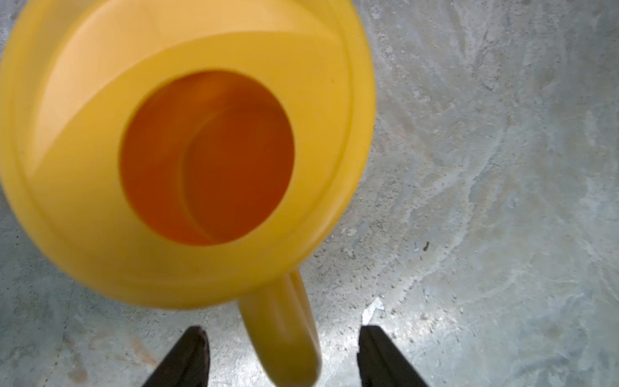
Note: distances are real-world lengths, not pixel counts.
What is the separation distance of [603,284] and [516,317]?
0.186ft

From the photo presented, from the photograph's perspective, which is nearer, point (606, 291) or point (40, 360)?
point (40, 360)

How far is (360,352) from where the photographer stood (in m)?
0.100

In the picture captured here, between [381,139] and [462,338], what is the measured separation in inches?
4.87

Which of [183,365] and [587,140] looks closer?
[183,365]

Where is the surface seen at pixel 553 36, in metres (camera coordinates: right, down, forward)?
(0.165, -0.101, 0.204)

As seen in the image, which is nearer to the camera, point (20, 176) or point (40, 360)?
point (20, 176)

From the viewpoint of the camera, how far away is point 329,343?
17.7 centimetres

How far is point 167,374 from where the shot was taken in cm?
7.0

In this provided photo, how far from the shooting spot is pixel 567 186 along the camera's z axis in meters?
0.195

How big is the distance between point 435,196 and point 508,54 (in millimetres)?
106

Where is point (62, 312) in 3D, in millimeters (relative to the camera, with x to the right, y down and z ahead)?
(-160, 72, 169)

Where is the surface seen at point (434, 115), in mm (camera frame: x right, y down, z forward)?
(82, -49, 195)

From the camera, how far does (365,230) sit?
0.607ft

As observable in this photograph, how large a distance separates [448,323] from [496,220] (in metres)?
0.068

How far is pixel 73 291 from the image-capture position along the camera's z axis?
17.0 centimetres

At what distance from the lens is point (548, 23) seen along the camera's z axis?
0.205 metres

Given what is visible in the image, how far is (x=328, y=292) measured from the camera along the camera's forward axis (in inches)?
7.08

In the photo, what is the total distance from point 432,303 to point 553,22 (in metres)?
0.198

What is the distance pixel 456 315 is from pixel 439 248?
38 millimetres

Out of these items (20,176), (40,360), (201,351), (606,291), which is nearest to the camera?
(20,176)

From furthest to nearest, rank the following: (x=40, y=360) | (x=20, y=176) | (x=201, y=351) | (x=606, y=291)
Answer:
(x=606, y=291), (x=40, y=360), (x=201, y=351), (x=20, y=176)

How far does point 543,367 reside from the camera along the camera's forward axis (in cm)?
18.4
